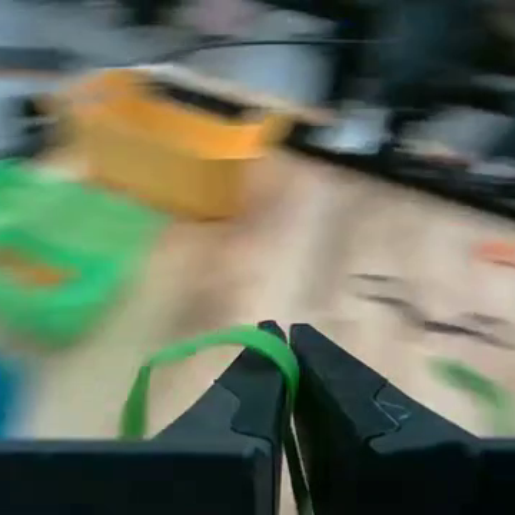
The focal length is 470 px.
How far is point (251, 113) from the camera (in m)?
0.665
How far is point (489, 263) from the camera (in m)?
0.497
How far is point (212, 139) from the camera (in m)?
0.534
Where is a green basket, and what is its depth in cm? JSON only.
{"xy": [27, 242], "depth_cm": 38.5}
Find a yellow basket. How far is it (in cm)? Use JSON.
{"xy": [170, 150], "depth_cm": 41.0}
